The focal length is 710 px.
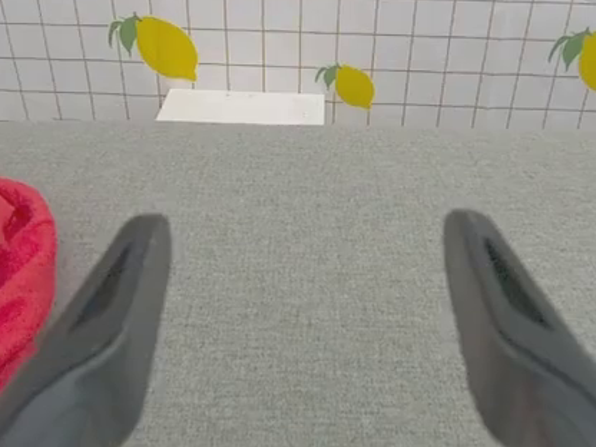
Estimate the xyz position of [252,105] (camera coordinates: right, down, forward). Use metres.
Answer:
(-0.062, -0.163, 0.942)

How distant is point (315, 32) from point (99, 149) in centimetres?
54.5

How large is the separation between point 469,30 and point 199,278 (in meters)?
0.697

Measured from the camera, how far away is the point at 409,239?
0.345 m

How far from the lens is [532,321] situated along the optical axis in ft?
0.293

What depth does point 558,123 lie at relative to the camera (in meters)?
0.975

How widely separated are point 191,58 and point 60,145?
0.536 metres

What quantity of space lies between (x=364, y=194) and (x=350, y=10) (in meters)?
0.573

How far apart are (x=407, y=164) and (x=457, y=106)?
59.3 cm

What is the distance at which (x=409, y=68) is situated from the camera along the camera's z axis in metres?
0.935

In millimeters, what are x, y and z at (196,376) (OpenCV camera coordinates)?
(-40, 59, 275)

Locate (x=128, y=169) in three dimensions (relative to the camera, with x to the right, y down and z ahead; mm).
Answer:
(-99, -32, 402)

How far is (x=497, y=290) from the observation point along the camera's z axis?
9.5 centimetres

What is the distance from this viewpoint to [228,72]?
3.111 feet

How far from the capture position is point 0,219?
283mm

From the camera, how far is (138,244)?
0.101 meters

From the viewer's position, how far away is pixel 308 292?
1.027ft

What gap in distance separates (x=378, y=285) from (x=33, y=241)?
0.152 meters
